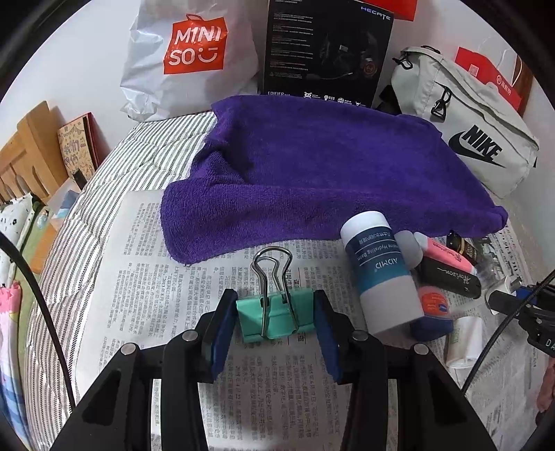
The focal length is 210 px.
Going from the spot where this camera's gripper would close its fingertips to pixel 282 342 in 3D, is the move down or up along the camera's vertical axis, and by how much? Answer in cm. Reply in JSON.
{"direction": "down", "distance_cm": 2.3}

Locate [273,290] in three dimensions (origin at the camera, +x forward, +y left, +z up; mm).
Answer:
(132, 1, -31)

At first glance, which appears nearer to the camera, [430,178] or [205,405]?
[205,405]

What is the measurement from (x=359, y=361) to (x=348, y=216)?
0.10 meters

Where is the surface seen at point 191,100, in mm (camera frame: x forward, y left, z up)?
(256, 127, 216)

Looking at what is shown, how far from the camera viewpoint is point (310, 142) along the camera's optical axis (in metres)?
0.23

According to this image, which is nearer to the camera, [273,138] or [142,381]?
[142,381]

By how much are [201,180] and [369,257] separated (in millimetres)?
114

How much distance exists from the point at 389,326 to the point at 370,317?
0.01m

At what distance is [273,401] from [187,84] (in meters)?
0.36

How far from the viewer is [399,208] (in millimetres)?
137

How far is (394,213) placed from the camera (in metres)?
0.14

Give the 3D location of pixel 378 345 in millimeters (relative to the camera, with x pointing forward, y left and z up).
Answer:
(67, -40, -39)

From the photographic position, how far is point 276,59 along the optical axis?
25.9cm

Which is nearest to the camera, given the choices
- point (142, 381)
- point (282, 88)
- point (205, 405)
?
point (142, 381)

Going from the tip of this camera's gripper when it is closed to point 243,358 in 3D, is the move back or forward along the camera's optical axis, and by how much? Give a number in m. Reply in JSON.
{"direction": "back", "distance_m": 0.026}

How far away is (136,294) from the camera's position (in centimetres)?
12.0

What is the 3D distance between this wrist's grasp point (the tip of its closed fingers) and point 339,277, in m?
0.05

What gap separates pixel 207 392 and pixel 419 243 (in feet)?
0.60

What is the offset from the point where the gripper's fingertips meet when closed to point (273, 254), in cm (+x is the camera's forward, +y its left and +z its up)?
(1.6, 0.0, 2.6)

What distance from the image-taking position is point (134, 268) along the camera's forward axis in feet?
0.43

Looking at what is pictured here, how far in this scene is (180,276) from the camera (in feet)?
0.43

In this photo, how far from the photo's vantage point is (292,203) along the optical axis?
0.437 feet

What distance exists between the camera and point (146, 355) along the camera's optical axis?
0.07 meters

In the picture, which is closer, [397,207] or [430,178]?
[397,207]

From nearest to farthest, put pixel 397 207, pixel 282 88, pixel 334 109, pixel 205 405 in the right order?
pixel 205 405 < pixel 397 207 < pixel 334 109 < pixel 282 88
